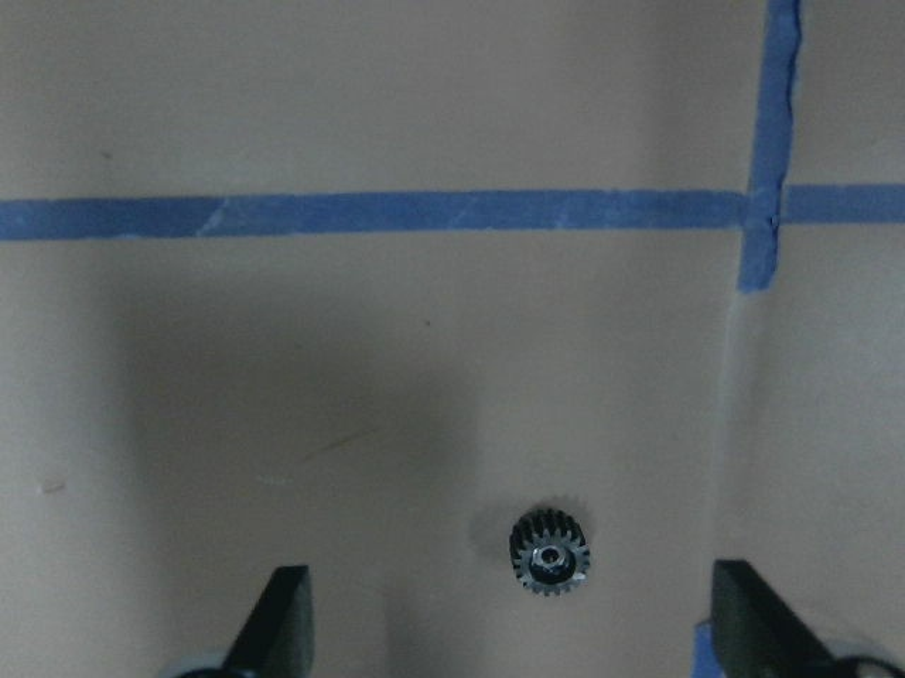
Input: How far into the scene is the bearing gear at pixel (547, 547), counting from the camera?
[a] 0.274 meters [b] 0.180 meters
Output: b
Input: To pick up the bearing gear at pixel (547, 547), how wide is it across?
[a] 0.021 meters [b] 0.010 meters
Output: a
